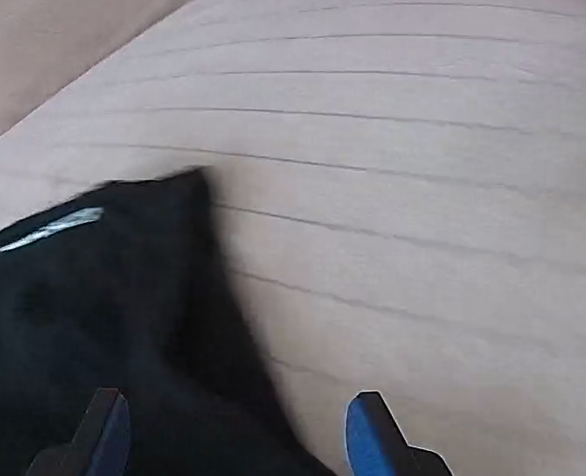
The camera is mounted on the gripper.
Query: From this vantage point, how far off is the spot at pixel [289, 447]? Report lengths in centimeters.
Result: Depth: 17.6 centimeters.
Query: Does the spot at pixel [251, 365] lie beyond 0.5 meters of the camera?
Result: nope
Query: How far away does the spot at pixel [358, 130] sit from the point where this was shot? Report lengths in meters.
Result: About 0.263 meters.
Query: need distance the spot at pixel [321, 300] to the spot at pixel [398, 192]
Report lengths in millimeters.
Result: 59 millimeters
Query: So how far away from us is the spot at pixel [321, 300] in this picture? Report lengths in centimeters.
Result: It's roughly 21.4 centimeters from the lens.
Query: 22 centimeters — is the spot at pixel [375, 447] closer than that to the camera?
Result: yep
